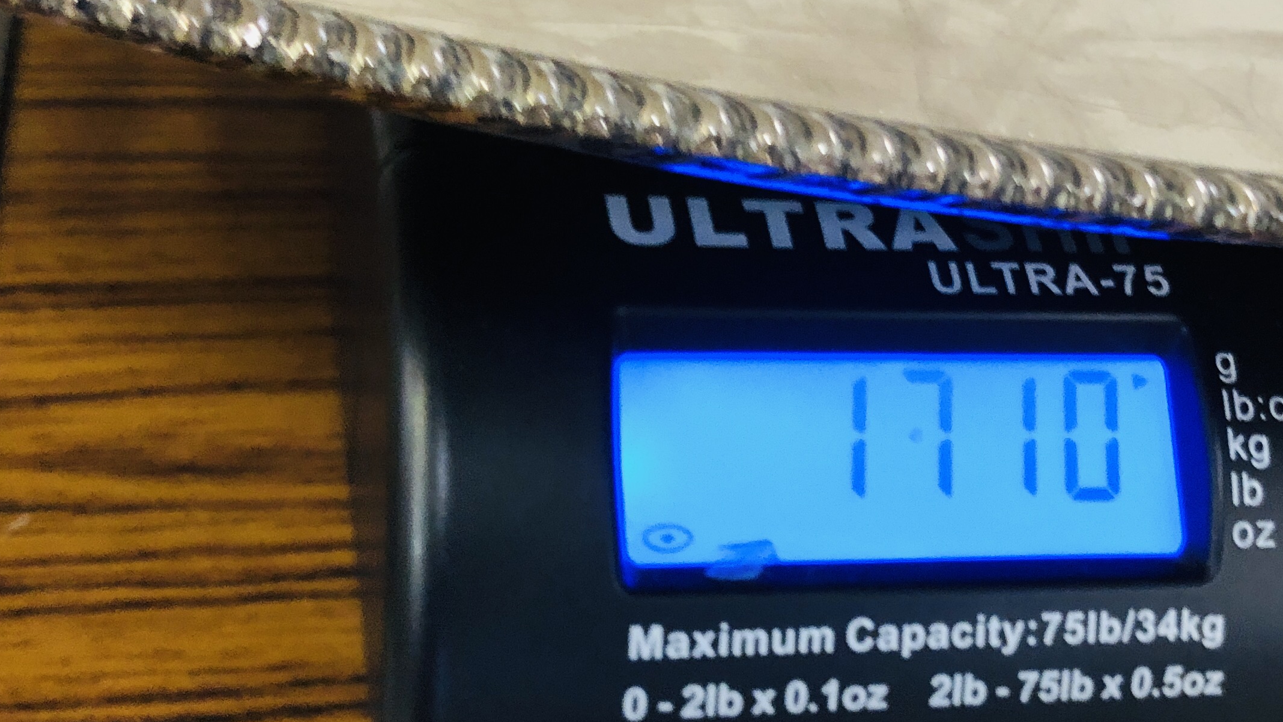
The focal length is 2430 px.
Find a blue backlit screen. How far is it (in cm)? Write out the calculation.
Position in the image: (893, 458)
Opposite edges: (622, 458), (1174, 458)
Size in pixels = 1174 − 622 = 552 px
Real size ≈ 6.7 cm
Distance = focal length × real size ÷ size in pixels = 2430 × 6.7 ÷ 552 = 29.5 cm
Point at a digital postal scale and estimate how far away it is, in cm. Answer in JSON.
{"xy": [1097, 492], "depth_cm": 29.8}
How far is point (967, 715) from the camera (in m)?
0.298
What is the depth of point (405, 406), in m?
0.278
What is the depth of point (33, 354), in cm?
35.0
